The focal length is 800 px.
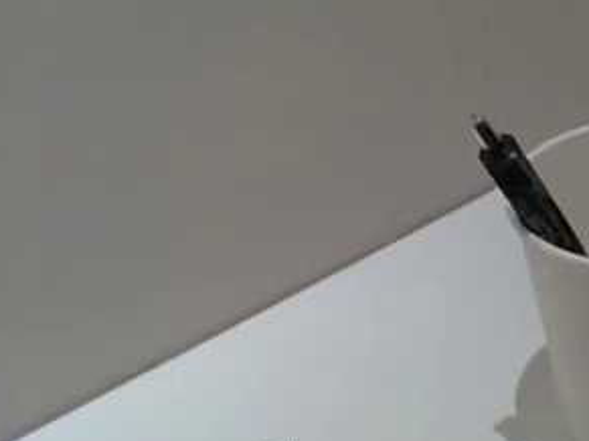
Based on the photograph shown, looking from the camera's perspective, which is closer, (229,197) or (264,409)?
(264,409)

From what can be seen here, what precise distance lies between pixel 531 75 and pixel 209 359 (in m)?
0.238

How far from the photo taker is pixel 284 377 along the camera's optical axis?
366mm

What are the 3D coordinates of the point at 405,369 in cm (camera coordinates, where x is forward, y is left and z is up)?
(35.0, -4.9, -6.5)

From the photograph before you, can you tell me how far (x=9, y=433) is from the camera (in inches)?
15.42

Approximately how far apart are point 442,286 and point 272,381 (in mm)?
93

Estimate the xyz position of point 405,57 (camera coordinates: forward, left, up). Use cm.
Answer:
(40.7, -5.8, 8.4)

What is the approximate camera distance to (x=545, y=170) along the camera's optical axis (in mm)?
267

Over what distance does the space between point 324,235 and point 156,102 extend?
0.117 m

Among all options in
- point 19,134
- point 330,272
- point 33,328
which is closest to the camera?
point 19,134

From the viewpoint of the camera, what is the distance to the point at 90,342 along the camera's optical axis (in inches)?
15.50

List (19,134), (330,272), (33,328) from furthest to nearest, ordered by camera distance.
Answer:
(330,272) → (33,328) → (19,134)

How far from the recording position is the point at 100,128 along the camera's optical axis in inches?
14.00

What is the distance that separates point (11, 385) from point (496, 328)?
0.219 metres

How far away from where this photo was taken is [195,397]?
0.372 m

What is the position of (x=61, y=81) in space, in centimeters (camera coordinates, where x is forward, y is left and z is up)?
(34.1, 9.2, 5.6)

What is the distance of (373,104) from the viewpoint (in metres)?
0.410

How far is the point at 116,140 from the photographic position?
36.1 cm

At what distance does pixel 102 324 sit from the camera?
393 millimetres

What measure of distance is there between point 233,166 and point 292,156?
3.1 centimetres

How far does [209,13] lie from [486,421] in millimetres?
209

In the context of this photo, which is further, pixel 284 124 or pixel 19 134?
pixel 284 124

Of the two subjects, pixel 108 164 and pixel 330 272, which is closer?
pixel 108 164
